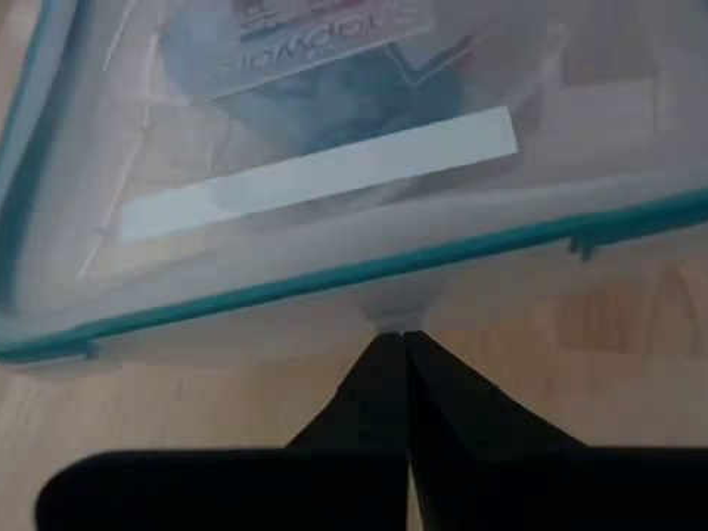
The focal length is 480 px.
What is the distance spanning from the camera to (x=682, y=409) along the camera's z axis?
14.5 cm

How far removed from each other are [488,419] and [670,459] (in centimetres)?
3.1

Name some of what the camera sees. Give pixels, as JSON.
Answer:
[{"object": "teal-rimmed lid", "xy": [373, 273]}]

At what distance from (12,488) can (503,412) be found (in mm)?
214

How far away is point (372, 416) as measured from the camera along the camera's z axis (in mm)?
66

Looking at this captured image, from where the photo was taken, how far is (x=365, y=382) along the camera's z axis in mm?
77

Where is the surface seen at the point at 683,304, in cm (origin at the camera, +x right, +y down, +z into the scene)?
(11.1, 1.3, 15.8)

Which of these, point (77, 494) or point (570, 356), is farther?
point (570, 356)

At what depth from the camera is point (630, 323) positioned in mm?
161

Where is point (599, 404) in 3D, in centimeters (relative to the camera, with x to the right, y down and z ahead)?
(8.0, 4.6, 15.3)

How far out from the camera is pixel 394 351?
0.09 metres

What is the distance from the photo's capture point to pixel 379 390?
75 millimetres

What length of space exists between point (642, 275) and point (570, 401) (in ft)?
0.17

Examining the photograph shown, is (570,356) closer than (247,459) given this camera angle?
No

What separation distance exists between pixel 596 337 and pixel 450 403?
11.6 cm

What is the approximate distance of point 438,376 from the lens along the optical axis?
0.08 metres

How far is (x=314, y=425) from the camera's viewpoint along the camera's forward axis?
0.07m
